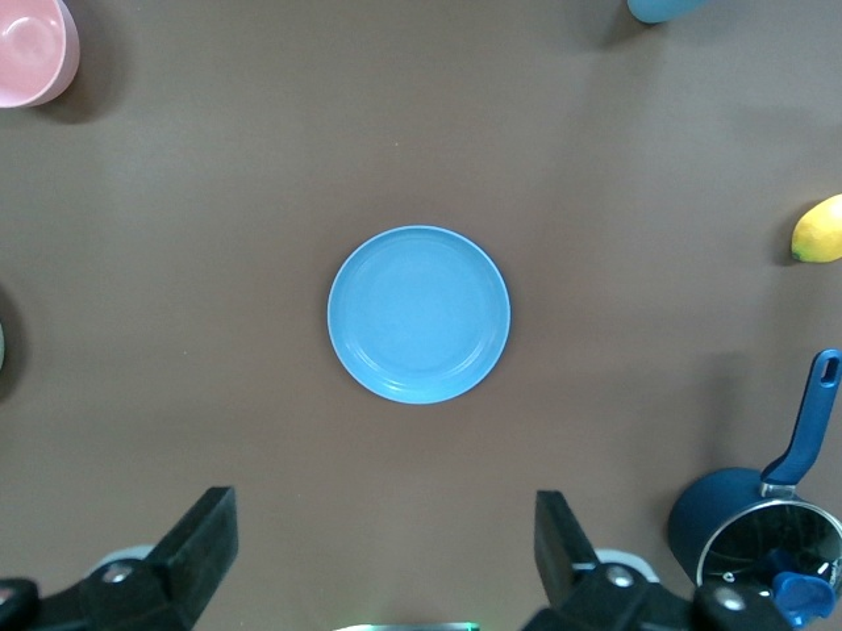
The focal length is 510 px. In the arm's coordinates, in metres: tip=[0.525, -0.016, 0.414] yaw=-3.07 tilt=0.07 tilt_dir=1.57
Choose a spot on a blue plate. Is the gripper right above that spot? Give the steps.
Blue plate: at (419, 312)
Where the gripper would land: (412, 301)
Offset right in the picture ≈ 0.006 m
Offset up in the picture ≈ -0.012 m
Picture right, in the arm's axes = (cos(yaw), sin(yaw)) = (cos(-3.07), sin(-3.07)) = (-0.997, -0.072)
Picture up, in the arm's axes = (-sin(yaw), cos(yaw)) = (0.072, -0.997)
Move = offset right × picture right + offset up × picture up = 0.006 × (-0.997, -0.072) + (-0.012) × (0.072, -0.997) = (-0.007, 0.012) m
Target = tip + move = (0.525, -0.016) + (-0.007, 0.012) = (0.518, -0.004) m
Distance to move = √((-0.007)² + 0.012²) = 0.014 m
Lined up (within 0.02 m)? 0.014 < 0.02, so yes
